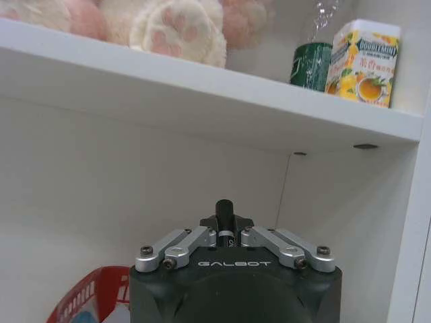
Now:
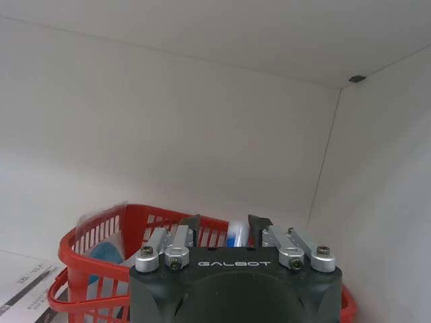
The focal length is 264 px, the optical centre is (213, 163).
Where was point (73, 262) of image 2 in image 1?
out of view
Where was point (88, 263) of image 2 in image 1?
out of view
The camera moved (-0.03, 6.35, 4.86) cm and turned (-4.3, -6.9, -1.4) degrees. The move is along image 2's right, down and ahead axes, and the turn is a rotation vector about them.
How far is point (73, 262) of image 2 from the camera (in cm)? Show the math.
Match in image 1: out of view, so can't triangulate
Depth ≈ 20.7 cm
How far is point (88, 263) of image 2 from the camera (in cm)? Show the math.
Match in image 1: out of view, so can't triangulate
Depth ≈ 20.0 cm
